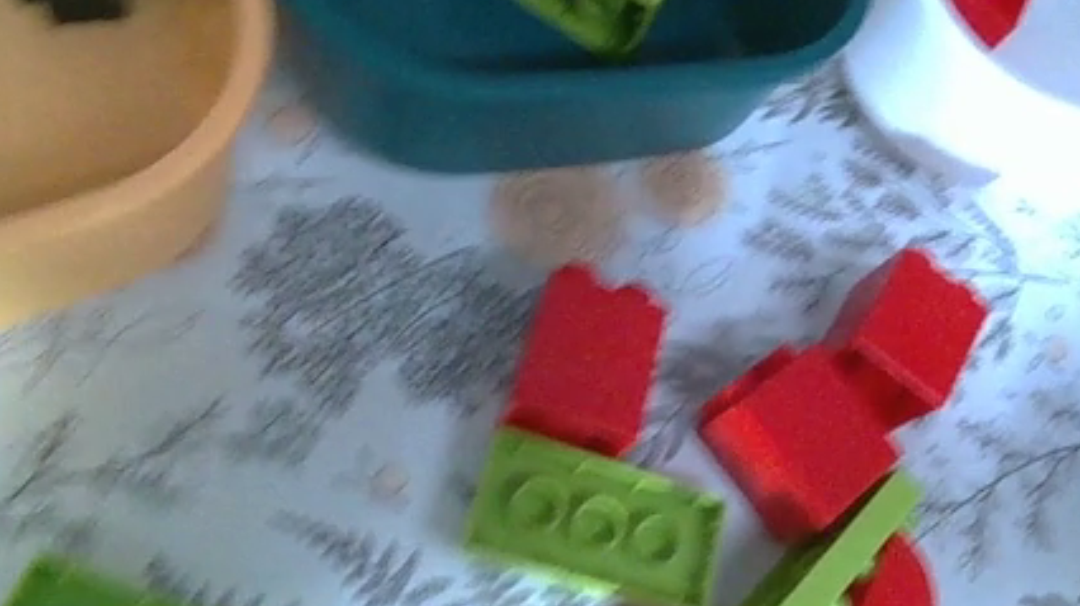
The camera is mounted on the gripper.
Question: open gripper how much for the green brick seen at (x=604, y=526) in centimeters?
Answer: Something like 3.3 centimeters.

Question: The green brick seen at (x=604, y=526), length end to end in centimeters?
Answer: Estimated 6.3 centimeters.

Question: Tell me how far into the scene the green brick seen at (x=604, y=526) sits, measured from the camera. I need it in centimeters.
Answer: Close to 25.1 centimeters.

